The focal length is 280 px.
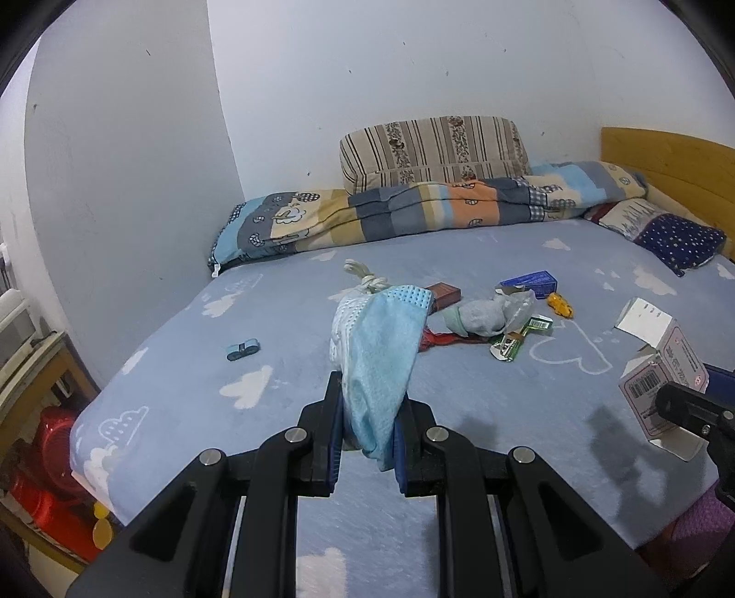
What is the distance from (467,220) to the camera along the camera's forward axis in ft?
2.840

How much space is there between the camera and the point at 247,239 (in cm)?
93.6

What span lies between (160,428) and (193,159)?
3.387 ft

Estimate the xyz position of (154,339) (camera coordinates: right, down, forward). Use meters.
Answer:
(-0.578, 0.091, 0.609)

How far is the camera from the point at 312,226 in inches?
36.37

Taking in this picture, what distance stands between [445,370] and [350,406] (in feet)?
0.957

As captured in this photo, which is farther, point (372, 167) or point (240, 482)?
point (372, 167)

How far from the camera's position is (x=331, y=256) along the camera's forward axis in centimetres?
87.5

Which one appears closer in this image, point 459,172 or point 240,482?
point 240,482

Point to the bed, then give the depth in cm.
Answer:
(460, 405), 30.3 cm

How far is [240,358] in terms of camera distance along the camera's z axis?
1.556 feet

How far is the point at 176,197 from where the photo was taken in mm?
801

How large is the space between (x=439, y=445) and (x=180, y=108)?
1332mm

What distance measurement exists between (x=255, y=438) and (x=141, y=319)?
2.046 ft

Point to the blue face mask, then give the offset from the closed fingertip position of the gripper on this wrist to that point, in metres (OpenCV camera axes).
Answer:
(379, 354), offset (0.005, -0.017, -0.026)

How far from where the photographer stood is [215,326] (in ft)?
1.979

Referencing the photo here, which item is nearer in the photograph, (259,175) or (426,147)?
(426,147)

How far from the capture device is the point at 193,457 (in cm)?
28.3

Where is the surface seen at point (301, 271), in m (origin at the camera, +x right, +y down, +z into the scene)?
(-0.192, -0.103, 0.814)
